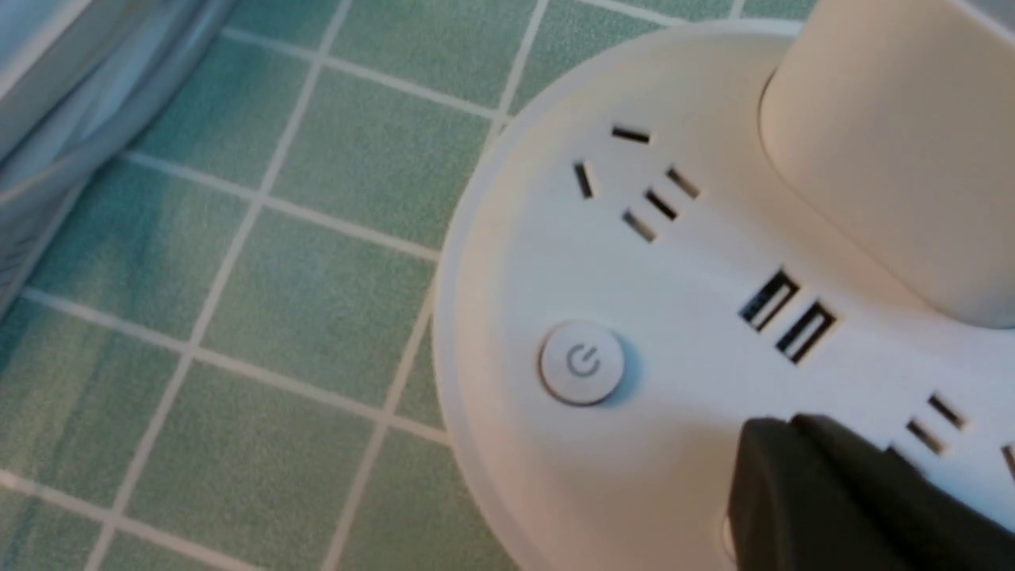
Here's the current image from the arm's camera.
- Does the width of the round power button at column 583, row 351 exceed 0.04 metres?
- No
